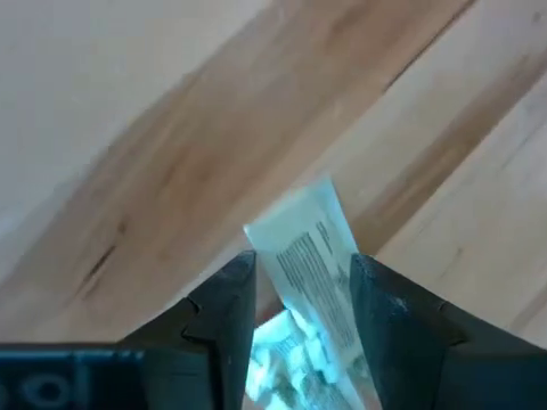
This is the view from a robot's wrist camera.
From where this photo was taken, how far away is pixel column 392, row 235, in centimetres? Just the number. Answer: 13.9
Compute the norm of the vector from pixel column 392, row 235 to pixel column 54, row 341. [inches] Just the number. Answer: 4.5
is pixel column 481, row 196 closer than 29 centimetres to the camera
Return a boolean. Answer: true
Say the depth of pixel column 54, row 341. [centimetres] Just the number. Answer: 9.9
